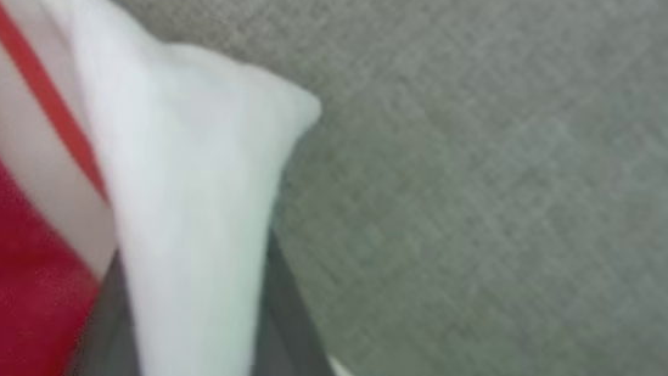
what depth is the spot at pixel x=396, y=374 at
(Unit: mm) A rough figure will do. Return JSON.
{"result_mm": 115}

From the camera, how far is the spot at pixel x=482, y=69? (Unit: mm) A rough figure will do. Return JSON.
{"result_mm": 111}

What's the distance between the spot at pixel x=299, y=225 and the spot at pixel x=236, y=16? (Unit: mm) A rough figure will do. Return JSON.
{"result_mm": 39}

What distance separates the spot at pixel x=497, y=28 from the camera? (Unit: mm) A rough figure will do. Return JSON.
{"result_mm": 111}

Are the camera and the spot at pixel x=299, y=225 separated by more than 70 mm? Return JSON.
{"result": true}

